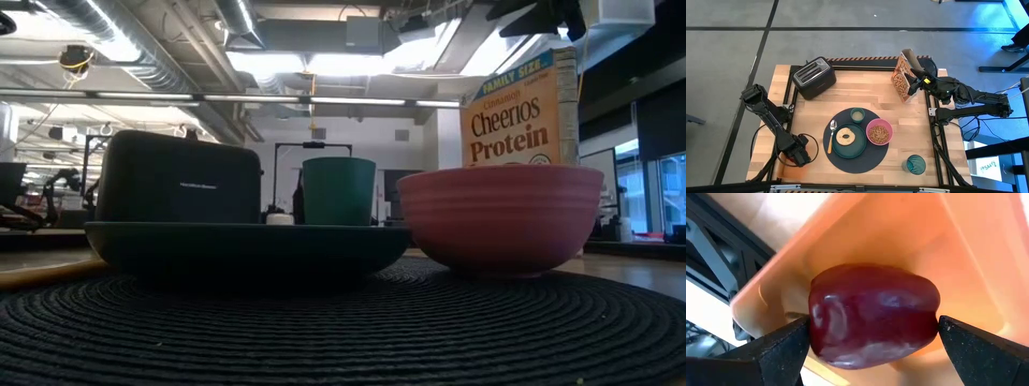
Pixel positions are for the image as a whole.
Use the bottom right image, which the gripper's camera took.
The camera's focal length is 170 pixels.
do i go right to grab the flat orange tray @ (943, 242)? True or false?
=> true
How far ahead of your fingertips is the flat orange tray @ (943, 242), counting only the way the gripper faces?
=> 0.036 m or so.
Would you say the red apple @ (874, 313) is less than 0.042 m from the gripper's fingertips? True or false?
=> true
